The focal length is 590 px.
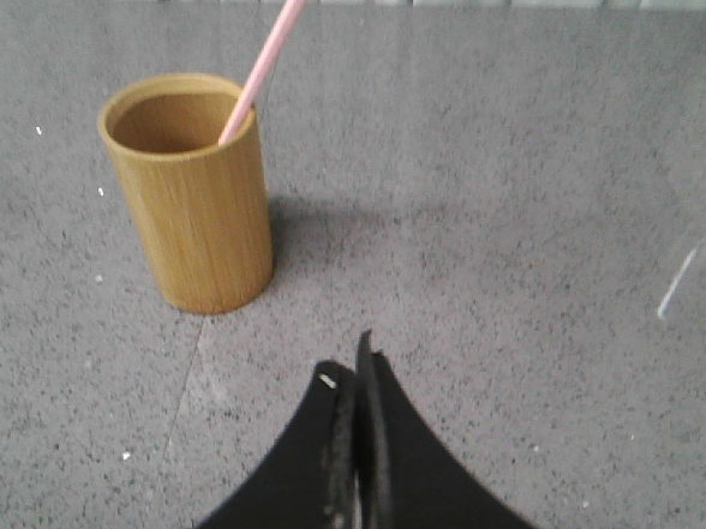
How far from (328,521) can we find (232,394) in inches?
11.53

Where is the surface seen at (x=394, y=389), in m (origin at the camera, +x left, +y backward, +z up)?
(-0.007, -0.100, -0.021)

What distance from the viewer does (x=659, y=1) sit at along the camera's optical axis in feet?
2.159

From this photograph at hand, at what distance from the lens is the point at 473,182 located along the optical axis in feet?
1.537

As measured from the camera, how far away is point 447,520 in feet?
0.215

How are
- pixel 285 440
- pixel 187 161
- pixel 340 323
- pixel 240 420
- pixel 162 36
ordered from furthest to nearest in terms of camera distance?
pixel 162 36
pixel 340 323
pixel 240 420
pixel 187 161
pixel 285 440

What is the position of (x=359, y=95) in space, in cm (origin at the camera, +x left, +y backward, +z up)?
(-0.6, -55.1, 15.9)

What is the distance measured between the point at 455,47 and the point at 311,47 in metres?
0.149

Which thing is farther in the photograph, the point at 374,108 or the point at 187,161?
the point at 374,108

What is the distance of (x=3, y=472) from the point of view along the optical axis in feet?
1.044

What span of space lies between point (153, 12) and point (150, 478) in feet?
1.768

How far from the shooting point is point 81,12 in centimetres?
66.0

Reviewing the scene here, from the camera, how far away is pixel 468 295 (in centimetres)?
39.5

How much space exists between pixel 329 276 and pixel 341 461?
325mm

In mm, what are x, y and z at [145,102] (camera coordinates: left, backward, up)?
(117, -331, 92)

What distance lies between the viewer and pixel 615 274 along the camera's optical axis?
16.03 inches

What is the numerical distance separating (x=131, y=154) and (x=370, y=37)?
1.328ft

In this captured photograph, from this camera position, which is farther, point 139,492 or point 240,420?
point 240,420

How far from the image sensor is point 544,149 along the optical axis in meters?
0.496

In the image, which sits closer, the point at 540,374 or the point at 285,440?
the point at 285,440

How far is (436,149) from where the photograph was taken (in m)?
0.497

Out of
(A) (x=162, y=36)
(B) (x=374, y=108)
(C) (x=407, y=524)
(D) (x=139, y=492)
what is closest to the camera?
(C) (x=407, y=524)

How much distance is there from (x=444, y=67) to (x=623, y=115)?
171 mm
